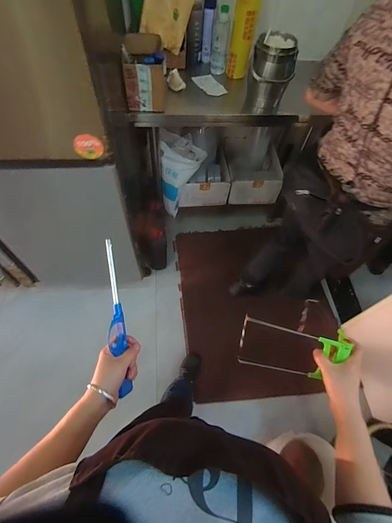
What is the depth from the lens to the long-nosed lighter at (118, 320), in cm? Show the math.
Opposite edges: (105, 239), (125, 396)
True size across the line of sight ≈ 27.4 cm
Size in the image = √((125 − 105)² + (396 − 239)²) = 158 px
Focal length ≈ 280 px
Depth = focal length × true size / size in the image = 280 × 27.4 / 158 = 48.6 cm
